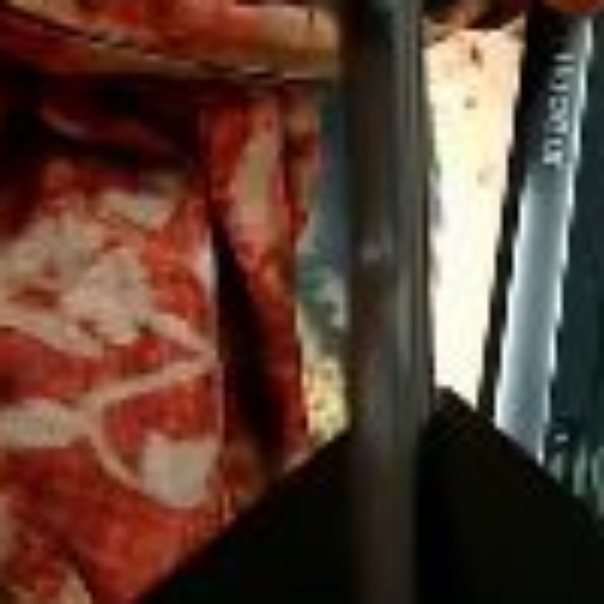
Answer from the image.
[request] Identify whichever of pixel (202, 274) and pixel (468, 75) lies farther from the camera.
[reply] pixel (468, 75)
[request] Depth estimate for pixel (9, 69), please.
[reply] about 27.7 cm
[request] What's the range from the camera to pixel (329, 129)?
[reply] about 31.1 cm
